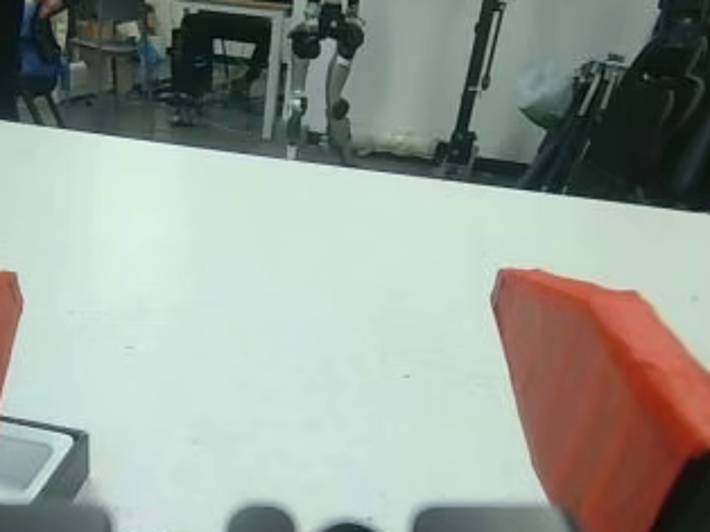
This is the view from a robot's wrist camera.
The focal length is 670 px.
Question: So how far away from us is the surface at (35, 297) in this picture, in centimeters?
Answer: approx. 37.6 cm

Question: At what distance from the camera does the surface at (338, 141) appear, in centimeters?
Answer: approx. 329.9 cm

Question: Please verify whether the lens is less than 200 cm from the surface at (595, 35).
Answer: nope

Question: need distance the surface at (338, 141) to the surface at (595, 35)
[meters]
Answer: approx. 1.204 m

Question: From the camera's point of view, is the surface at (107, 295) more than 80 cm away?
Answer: nope

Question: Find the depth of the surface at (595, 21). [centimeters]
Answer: approx. 330.5 cm

